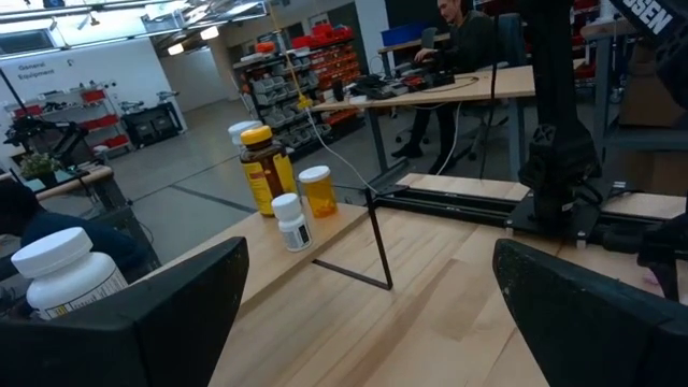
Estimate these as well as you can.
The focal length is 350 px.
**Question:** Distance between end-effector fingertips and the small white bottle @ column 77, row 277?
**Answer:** 298 mm.

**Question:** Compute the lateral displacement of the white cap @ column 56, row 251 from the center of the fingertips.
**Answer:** Left 247 mm.

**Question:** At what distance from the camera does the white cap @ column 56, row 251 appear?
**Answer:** 280 mm.

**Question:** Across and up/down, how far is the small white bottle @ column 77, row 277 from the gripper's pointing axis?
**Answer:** Left 235 mm, down 106 mm.

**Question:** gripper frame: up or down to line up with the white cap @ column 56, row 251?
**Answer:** Down.

